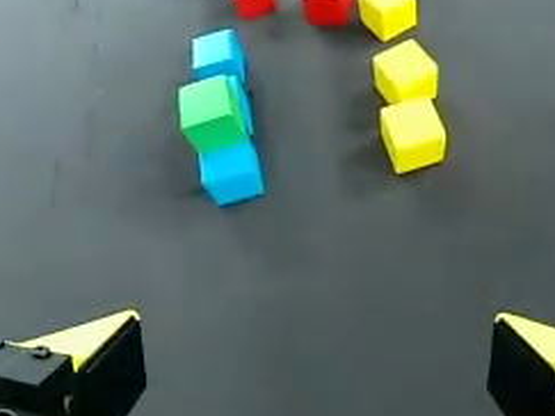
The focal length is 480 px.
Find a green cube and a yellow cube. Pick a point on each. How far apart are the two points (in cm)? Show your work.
Green cube: pixel (213, 122), depth ≈ 26.0 cm
Yellow cube: pixel (412, 129), depth ≈ 26.8 cm
Offset in the image plane ≈ 11.0 cm
Depth offset = 26.8 - 26.0 = 0.8 cm
Straight-line distance = √(offset in the image plane² + depth offset²) = √(11.0² + 0.8²) = 11.0 cm
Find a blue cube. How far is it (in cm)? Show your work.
Position in the image: (229, 170)
Opposite edges: (201, 183), (259, 167)
Span in the image = √((259 - 201)² + (183 - 167)²) = 60 px
Real span ≈ 3.5 cm
Distance from the camera = focal length × real span / span in the image = 480 × 3.5 / 60 = 28.0 cm
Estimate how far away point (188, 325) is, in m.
0.260
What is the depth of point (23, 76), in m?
0.403
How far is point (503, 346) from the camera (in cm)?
10.6
